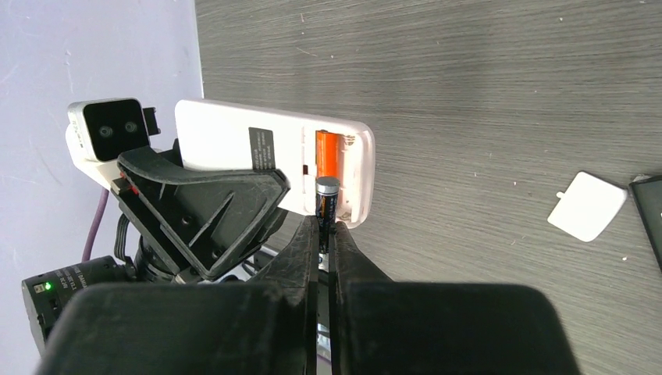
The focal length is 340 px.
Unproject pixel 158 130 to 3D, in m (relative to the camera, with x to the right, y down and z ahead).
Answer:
(-0.145, -0.048, 0.278)

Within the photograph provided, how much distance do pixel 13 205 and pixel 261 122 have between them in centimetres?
52.8

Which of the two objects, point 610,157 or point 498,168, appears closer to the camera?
point 610,157

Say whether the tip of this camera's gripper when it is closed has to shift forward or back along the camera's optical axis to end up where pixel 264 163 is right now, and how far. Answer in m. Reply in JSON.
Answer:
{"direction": "forward", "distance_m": 0.035}

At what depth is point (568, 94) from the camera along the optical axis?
0.847 feet

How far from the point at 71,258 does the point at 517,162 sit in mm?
659

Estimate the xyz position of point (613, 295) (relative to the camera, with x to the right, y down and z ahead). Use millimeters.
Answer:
(225, 86, 267)

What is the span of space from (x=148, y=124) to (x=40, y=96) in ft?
1.189

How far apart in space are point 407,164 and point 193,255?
0.777 ft

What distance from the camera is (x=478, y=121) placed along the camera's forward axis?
1.000ft

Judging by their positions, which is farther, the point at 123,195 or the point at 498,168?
the point at 498,168

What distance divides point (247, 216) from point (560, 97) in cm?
25.3

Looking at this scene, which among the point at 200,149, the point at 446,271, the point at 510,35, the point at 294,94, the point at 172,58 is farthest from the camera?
the point at 172,58

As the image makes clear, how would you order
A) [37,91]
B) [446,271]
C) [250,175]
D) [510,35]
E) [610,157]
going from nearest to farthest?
1. [250,175]
2. [610,157]
3. [510,35]
4. [446,271]
5. [37,91]

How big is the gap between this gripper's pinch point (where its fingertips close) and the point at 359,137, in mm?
43

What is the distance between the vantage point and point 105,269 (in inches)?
9.73

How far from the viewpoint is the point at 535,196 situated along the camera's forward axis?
0.289 metres

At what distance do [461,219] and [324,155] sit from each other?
0.734 feet

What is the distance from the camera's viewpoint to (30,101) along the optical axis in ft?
1.568

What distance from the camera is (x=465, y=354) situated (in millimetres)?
30

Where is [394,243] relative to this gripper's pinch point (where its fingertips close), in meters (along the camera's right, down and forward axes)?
(0.075, 0.047, 0.245)

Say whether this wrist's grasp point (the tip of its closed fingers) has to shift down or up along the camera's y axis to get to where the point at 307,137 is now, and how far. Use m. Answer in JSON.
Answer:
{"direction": "up", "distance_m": 0.042}

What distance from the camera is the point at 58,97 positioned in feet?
1.644

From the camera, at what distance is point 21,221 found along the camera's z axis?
1.620 ft

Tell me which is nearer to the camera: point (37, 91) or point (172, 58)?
point (37, 91)

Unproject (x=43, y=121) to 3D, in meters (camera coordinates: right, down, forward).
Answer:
(-0.427, -0.099, 0.492)

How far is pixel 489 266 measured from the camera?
0.327 metres
